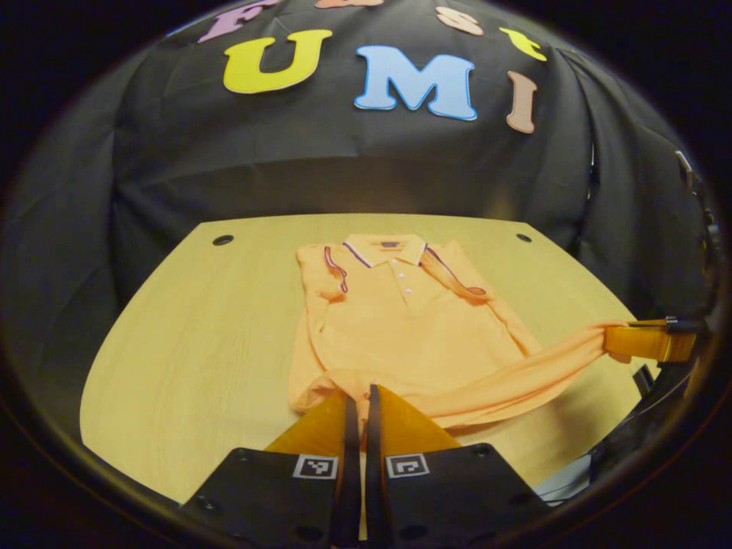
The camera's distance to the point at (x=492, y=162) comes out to 64.1 cm.
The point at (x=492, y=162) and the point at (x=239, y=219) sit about 84.7 cm from each other.
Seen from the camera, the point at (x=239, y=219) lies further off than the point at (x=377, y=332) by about 35.5 cm.
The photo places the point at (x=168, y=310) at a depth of 33.6 cm.
